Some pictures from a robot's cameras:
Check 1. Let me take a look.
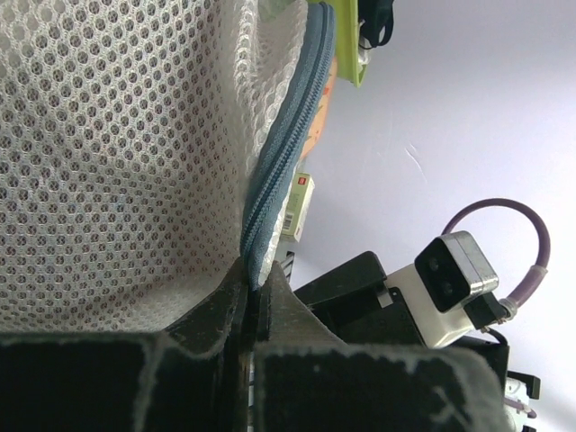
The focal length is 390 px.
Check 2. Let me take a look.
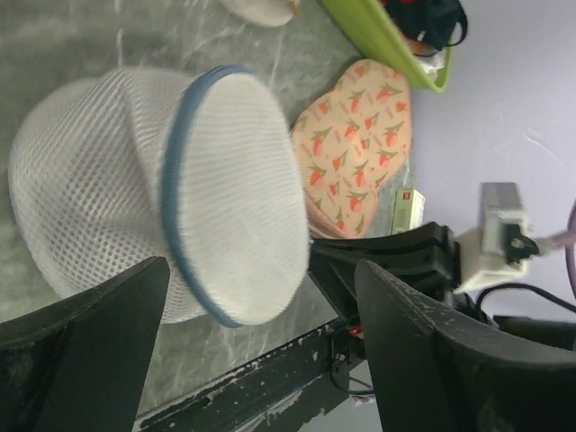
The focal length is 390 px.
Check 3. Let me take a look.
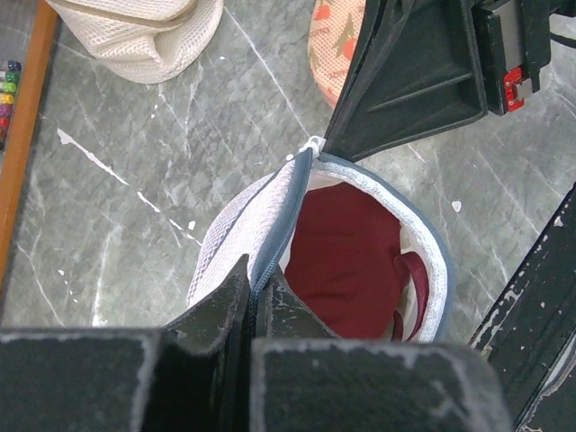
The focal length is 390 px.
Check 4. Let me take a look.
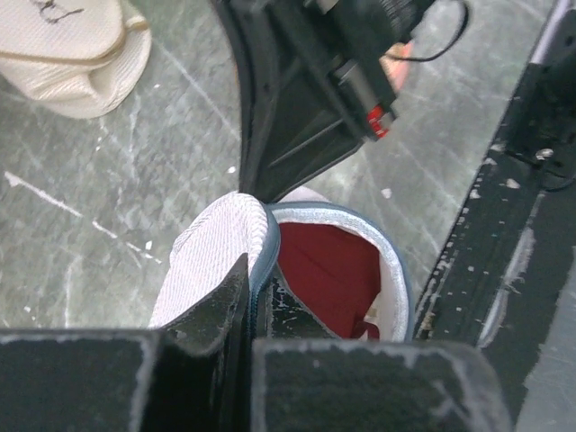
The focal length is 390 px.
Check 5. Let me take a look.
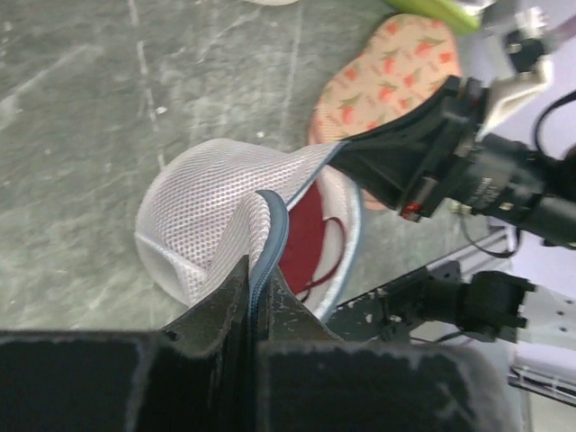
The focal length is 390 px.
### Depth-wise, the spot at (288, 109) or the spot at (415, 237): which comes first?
spot at (288, 109)

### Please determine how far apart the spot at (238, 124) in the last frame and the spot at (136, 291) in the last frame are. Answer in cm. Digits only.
20

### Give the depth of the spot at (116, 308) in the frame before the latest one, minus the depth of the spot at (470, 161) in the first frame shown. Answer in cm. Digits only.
-38

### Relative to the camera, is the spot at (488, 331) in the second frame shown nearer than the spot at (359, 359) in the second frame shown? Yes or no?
yes

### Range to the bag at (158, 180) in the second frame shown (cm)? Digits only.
19

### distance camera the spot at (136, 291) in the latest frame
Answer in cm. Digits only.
35

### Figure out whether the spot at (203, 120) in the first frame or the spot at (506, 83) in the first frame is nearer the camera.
spot at (203, 120) in the first frame

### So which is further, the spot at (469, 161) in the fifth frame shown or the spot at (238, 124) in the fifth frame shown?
spot at (238, 124) in the fifth frame shown

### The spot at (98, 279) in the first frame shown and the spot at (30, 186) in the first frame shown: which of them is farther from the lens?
spot at (98, 279) in the first frame shown

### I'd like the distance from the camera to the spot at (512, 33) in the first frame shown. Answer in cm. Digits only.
71

